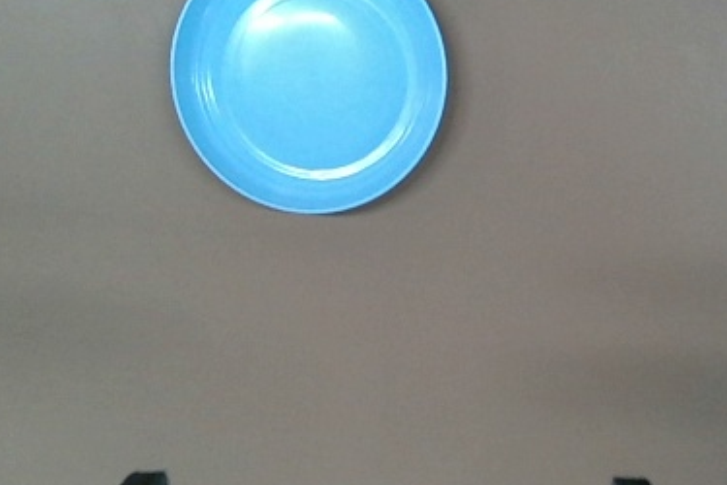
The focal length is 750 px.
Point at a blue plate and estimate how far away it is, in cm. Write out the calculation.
Location: (311, 70)
Edges: (169, 73), (448, 73)
Size in pixels = 448 - 169 = 279 px
True size ≈ 20.2 cm
Distance = focal length · true size / size in pixels = 750 · 20.2 / 279 = 54.3 cm
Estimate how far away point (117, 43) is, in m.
0.56
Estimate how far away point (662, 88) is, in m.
0.55
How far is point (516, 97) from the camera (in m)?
0.56
